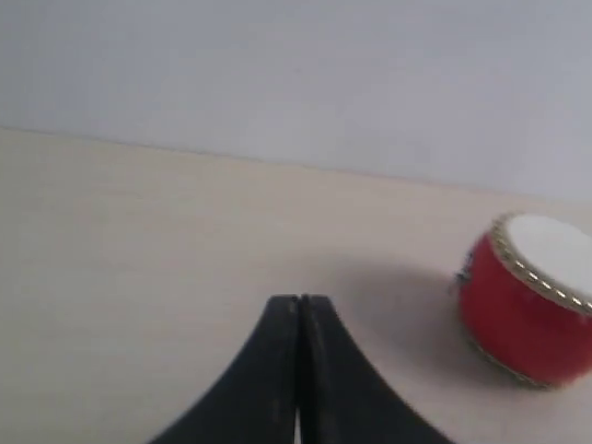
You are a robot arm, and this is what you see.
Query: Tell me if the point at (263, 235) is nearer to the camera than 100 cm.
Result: yes
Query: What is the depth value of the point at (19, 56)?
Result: approximately 56.2 cm
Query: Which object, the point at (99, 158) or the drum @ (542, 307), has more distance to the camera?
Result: the point at (99, 158)
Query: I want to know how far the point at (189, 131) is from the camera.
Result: approximately 64.2 cm
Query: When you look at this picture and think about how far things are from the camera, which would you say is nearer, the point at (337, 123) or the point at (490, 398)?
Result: the point at (490, 398)
